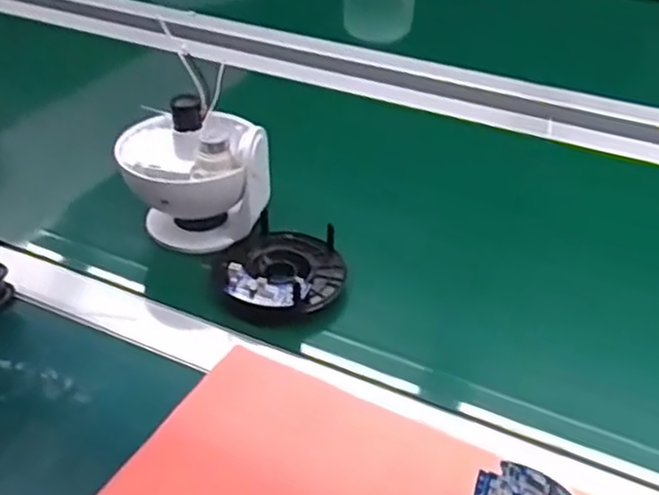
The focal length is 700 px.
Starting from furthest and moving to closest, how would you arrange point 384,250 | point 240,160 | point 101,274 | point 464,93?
1. point 384,250
2. point 464,93
3. point 101,274
4. point 240,160

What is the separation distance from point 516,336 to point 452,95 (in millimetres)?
380

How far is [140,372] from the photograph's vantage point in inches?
18.02

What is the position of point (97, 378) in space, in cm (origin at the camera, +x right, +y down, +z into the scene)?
(-15.8, 9.0, 47.4)

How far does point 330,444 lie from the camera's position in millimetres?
468

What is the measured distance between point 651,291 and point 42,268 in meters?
0.83

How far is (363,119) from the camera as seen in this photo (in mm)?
915

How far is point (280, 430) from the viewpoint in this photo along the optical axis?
1.511 feet

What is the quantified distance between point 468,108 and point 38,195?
520 mm

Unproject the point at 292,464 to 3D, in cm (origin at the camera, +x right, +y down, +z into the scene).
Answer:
(-2.4, 14.3, 45.4)

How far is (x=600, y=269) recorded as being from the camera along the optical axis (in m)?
1.03

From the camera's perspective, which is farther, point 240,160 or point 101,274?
point 101,274

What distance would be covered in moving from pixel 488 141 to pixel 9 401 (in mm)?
728

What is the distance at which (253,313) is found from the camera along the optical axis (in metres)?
0.53

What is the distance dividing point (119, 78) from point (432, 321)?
55.0cm

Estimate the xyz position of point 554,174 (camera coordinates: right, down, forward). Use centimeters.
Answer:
(32.0, -10.1, 100.7)

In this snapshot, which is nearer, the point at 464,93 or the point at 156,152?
the point at 156,152

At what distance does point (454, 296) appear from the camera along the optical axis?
1.04 m

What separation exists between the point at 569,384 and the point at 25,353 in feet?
2.58

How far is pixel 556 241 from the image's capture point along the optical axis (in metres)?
1.03

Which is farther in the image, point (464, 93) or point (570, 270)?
point (570, 270)

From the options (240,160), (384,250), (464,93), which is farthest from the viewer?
(384,250)

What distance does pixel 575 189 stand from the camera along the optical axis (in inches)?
39.68
